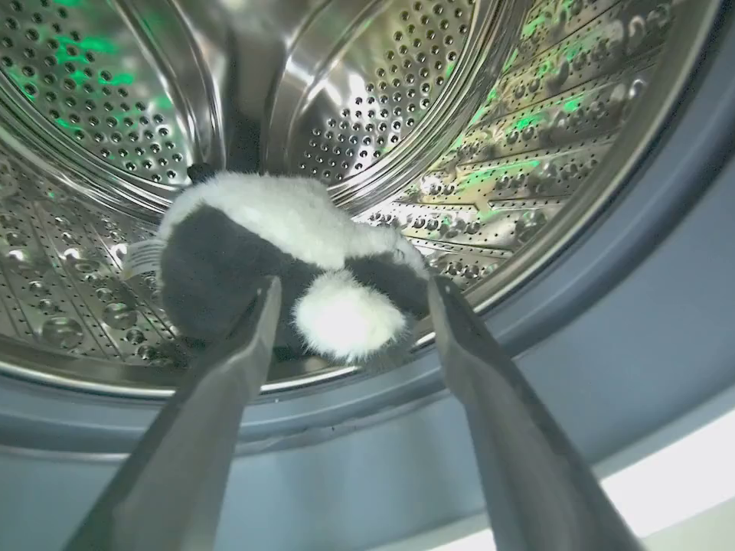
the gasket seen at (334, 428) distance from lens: 182 mm
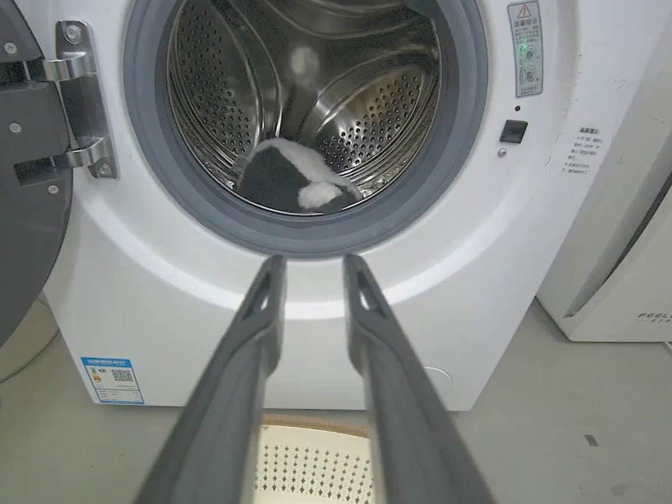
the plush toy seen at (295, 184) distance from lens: 536 mm
